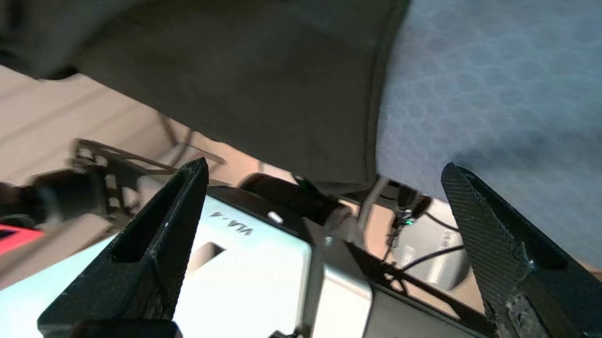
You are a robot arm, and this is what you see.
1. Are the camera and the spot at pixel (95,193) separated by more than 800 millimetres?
No.
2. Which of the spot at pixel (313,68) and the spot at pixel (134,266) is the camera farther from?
The spot at pixel (313,68).
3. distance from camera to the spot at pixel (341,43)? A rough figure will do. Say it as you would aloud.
One hundred three millimetres.
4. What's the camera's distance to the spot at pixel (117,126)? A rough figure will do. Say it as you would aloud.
One thousand two hundred sixty-three millimetres.
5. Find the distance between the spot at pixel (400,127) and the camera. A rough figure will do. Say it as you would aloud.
One hundred twenty millimetres.
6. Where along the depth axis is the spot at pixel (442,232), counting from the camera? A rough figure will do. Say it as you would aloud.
Six hundred two millimetres.
